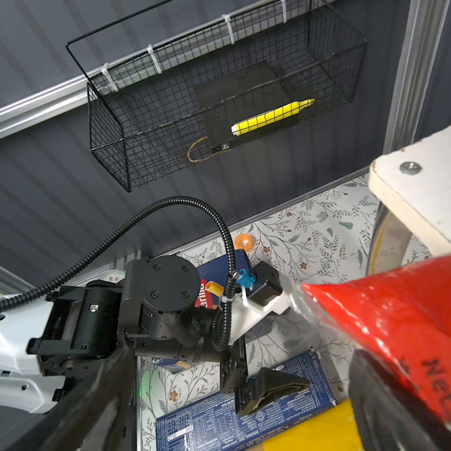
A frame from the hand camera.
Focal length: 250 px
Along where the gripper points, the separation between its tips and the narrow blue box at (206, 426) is 14.4 cm.
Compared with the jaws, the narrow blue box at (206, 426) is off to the left.
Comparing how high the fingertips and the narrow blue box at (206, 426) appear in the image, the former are higher.
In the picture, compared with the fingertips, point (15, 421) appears lower.
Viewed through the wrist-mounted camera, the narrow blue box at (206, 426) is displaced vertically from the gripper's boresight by 33.0 cm down.
